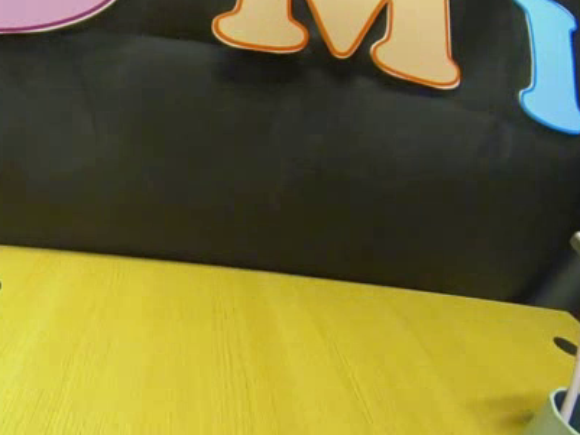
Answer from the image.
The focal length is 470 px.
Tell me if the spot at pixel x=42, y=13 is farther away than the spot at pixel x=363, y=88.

no

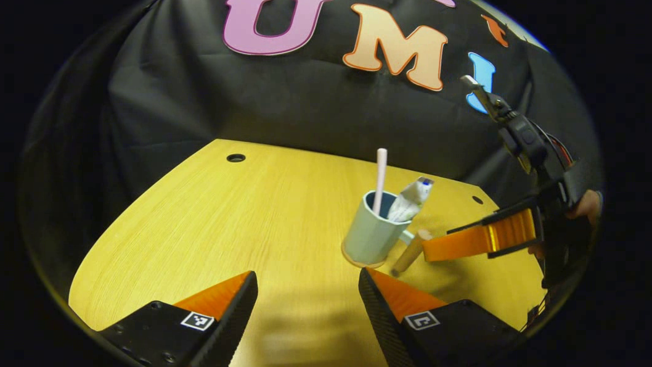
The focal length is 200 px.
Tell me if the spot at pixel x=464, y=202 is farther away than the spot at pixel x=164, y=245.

yes

